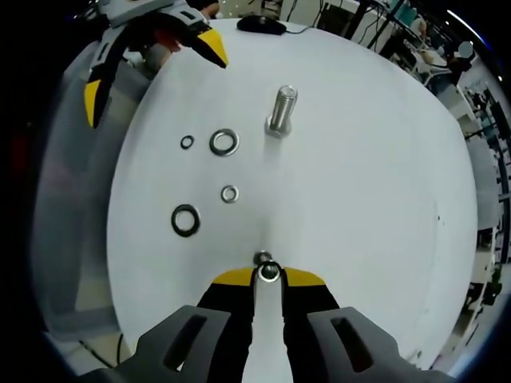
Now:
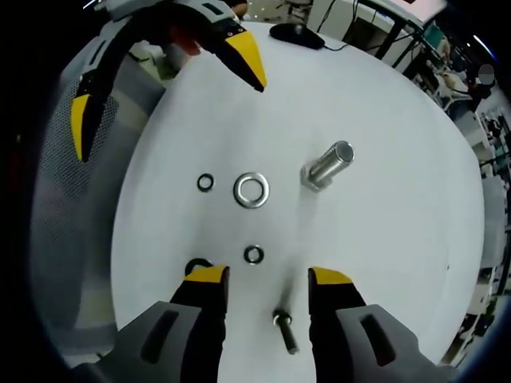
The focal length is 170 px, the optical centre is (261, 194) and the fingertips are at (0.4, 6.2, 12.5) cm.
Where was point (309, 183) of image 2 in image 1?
[272, 131]
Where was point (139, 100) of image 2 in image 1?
[129, 93]
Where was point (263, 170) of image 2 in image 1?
[233, 126]
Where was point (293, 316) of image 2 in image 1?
[273, 254]
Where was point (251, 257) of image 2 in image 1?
[226, 196]
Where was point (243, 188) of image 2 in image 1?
[218, 141]
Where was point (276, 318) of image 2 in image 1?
[261, 269]
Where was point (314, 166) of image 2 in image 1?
[273, 114]
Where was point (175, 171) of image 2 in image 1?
[162, 138]
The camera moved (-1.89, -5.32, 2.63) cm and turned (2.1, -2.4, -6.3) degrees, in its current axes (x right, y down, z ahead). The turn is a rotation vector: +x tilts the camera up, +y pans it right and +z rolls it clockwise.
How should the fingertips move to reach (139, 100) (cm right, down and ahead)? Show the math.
Match in image 1: (129, 93)
Lens distortion: too large to triangulate
Depth ≈ 16.5 cm
Right of the camera ≈ -17.4 cm
Down from the camera ≈ -13.5 cm
From the fingertips = (right, down, depth) − fingertips = (-17.4, -13.5, 16.5) − (0.4, 6.2, 12.5) = (-17.8, -19.7, 4.0) cm
Would closing now pinch that exact spot? no
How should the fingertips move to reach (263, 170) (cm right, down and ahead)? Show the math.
Match in image 1: (233, 126)
Lens distortion: too large to triangulate
Depth ≈ 16.8 cm
Right of the camera = (x − centre x) × depth ÷ focal length = (263 − 261) × 16.8 ÷ 170 = 0.2 cm
Down from the camera = (y − centre y) × depth ÷ focal length = (170 − 194) × 16.8 ÷ 170 = -2.4 cm
From the fingertips = (right, down, depth) − fingertips = (0.2, -2.4, 16.8) − (0.4, 6.2, 12.5) = (-0.2, -8.6, 4.3) cm
Would closing now pinch that exact spot? no
